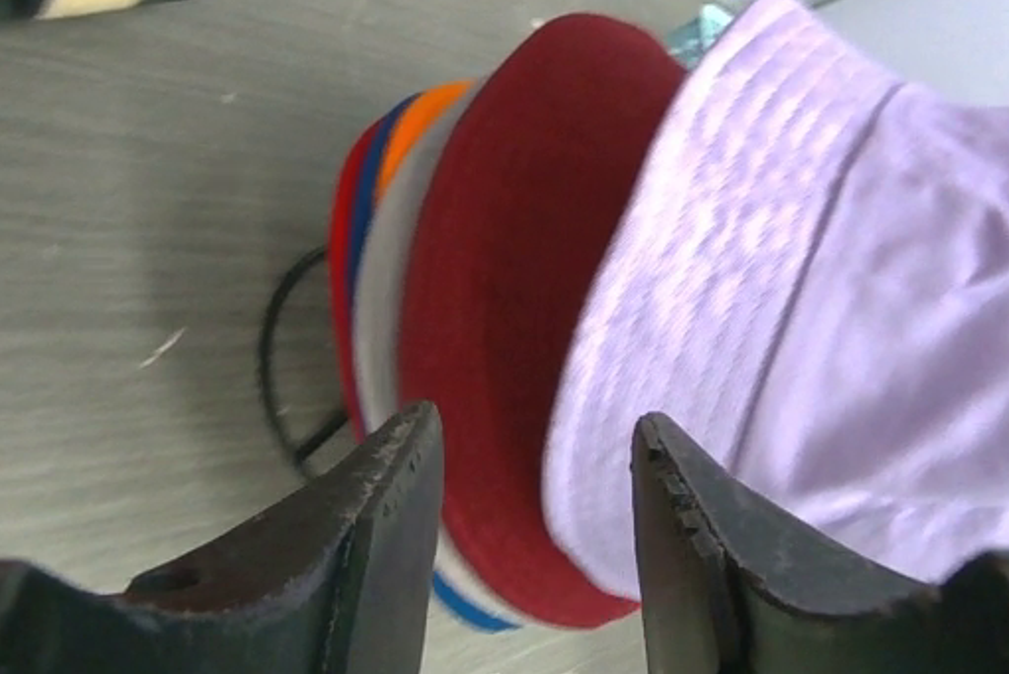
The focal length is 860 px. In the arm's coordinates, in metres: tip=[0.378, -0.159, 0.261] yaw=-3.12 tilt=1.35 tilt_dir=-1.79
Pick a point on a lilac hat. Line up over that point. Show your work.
Lilac hat: pixel (919, 323)
Where the gripper would land: (37, 538)
Gap right in the picture ≈ 0.105 m
Gap up in the picture ≈ 0.041 m
Picture right, in the arm's axes = (cos(yaw), sin(yaw)) = (cos(-3.12), sin(-3.12)) = (-1.000, -0.022)
Picture up, in the arm's axes = (-sin(yaw), cos(yaw)) = (0.022, -1.000)
Move = gap right × picture right + gap up × picture up = 0.105 × (-1.000, -0.022) + 0.041 × (0.022, -1.000) = (-0.104, -0.043) m
Target = tip + move = (0.378, -0.159) + (-0.104, -0.043) = (0.274, -0.202) m
Distance to move = √((-0.104)² + (-0.043)²) = 0.113 m
Lined up already (within 0.02 m)? 0.113 ≥ 0.02, so no
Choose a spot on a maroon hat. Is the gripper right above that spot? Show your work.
Maroon hat: pixel (547, 145)
Where the gripper would land: (37, 538)
Gap right in the picture ≈ 0.069 m
Gap up in the picture ≈ 0.116 m
Picture right, in the arm's axes = (cos(yaw), sin(yaw)) = (cos(-3.12), sin(-3.12)) = (-1.000, -0.022)
Picture up, in the arm's axes = (-sin(yaw), cos(yaw)) = (0.022, -1.000)
Move = gap right × picture right + gap up × picture up = 0.069 × (-1.000, -0.022) + 0.116 × (0.022, -1.000) = (-0.066, -0.118) m
Target = tip + move = (0.378, -0.159) + (-0.066, -0.118) = (0.312, -0.277) m
Distance to move = √((-0.066)² + (-0.118)²) = 0.135 m
Lined up (within 0.02 m)? 0.135 ≥ 0.02, so no
